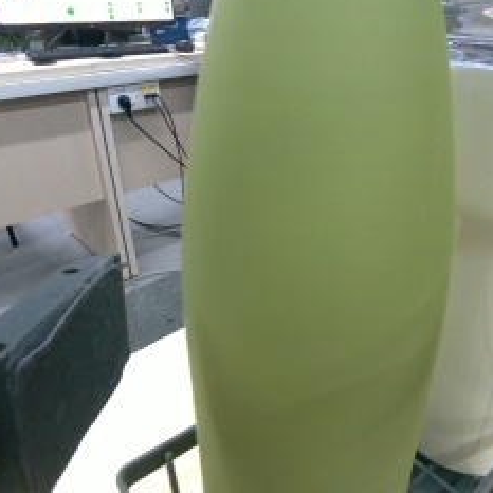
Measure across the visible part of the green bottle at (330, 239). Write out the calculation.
True size ~ 5.9 cm
Edge pixels: (183, 239), (453, 239)
Apparent size = 453 - 183 = 270 px
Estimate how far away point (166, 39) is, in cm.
176.2
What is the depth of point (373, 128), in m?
0.079
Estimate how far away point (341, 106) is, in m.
0.078
